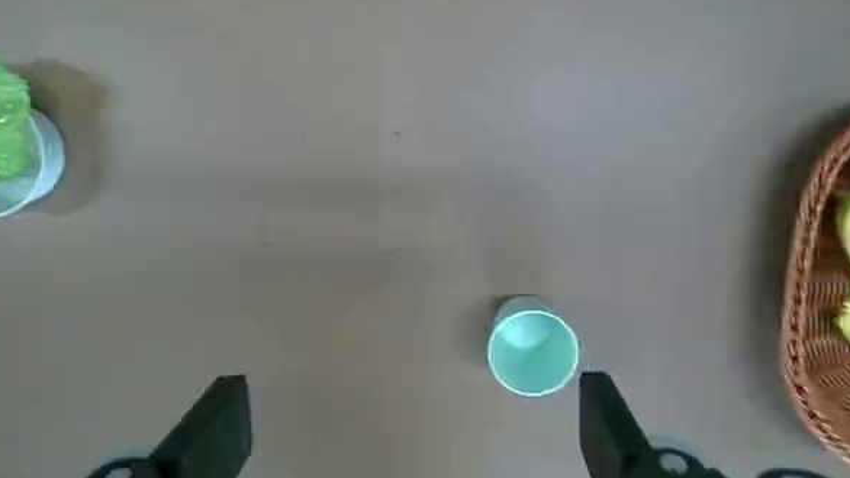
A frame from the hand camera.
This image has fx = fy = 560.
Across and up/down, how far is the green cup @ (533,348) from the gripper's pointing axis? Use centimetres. It's 8.4 centimetres right and 14.3 centimetres down in the gripper's frame.
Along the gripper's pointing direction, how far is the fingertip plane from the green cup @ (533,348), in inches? Approximately 13.8 inches.
